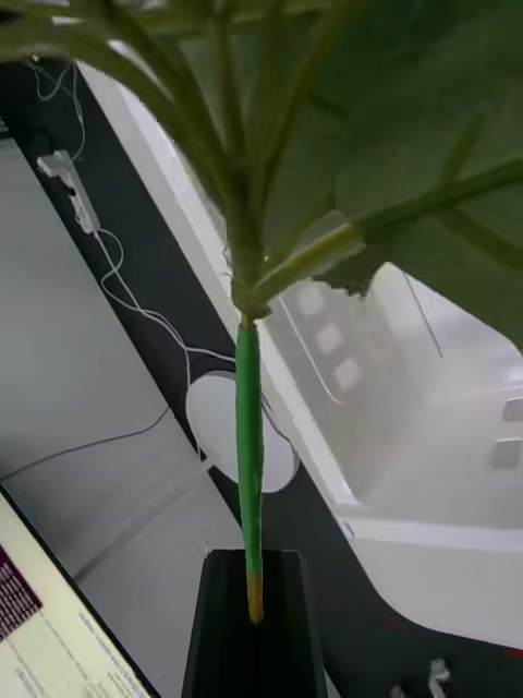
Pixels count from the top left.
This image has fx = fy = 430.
In terms of distance to the camera, which is greater: the point at (441, 473) or the point at (120, 556)?
the point at (120, 556)

How far into the scene is the point at (312, 349), counting from the camera?
about 0.8 ft

Seen from the camera, which is farther off, the point at (126, 493) or the point at (388, 284)?
the point at (126, 493)

From the camera's point of view, is the point at (36, 314) more than 8 ft away? Return a boolean.
false

Camera distance of the point at (194, 565)?
about 5.4 ft

How far is the point at (120, 556) away from the point at (194, 565)?
about 1.1 ft

